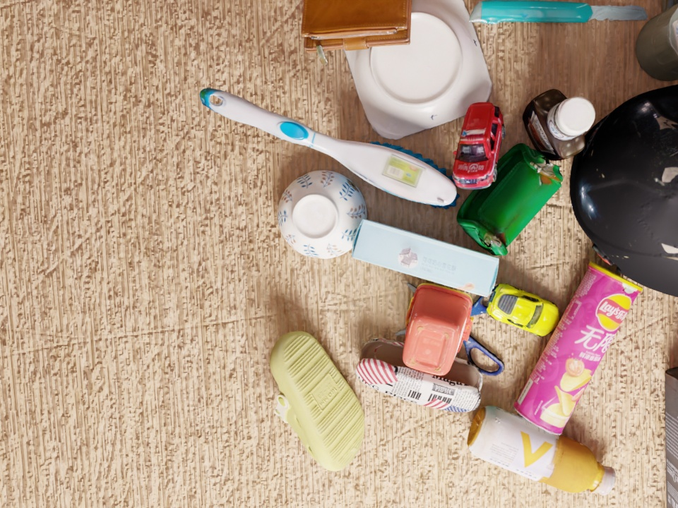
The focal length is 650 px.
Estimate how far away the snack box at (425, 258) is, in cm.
79.4
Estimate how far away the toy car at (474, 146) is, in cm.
77.0
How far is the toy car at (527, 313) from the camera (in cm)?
81.5
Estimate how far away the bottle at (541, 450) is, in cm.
82.9
